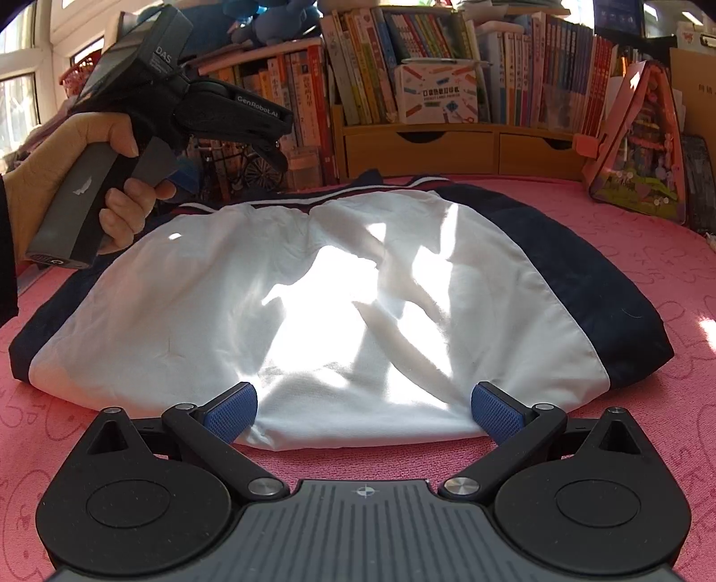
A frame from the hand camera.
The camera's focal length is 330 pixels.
So how far away from us is the spot at pixel x=347, y=50 in this picture?
about 16.4 in
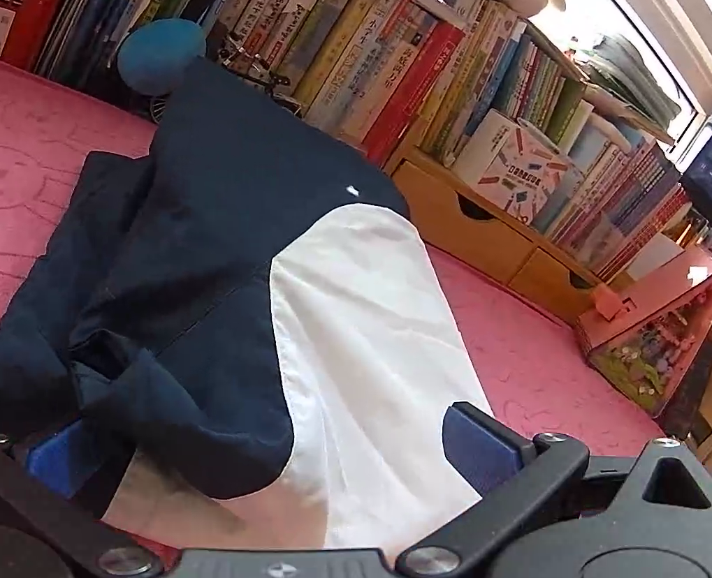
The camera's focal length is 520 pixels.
So how far away from us is the spot at pixel x=675, y=300 in this picture?
about 24.3 in
